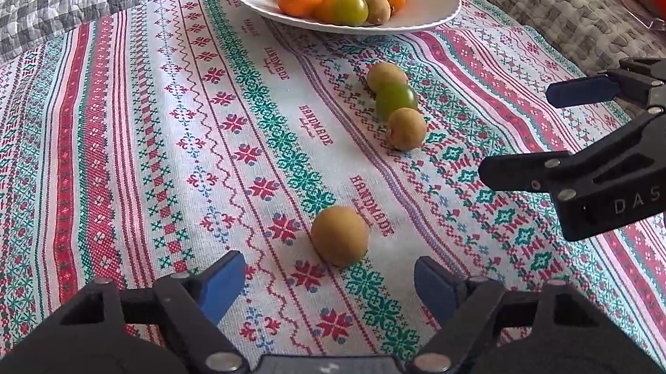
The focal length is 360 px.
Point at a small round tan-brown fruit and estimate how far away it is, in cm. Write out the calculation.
Position in the image: (338, 231)
Edges: (319, 213), (361, 259)
Size in pixels = sqrt((361 - 319)**2 + (259 - 213)**2) = 62 px
Actual size ~ 2.9 cm
Depth = focal length * actual size / size in pixels = 360 * 2.9 / 62 = 16.8 cm
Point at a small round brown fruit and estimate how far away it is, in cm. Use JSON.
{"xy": [383, 72], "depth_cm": 23.8}
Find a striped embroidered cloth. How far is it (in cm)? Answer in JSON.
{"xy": [185, 128], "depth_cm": 21.4}
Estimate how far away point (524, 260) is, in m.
0.17
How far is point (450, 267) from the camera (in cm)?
17.0
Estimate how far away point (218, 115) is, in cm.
22.9
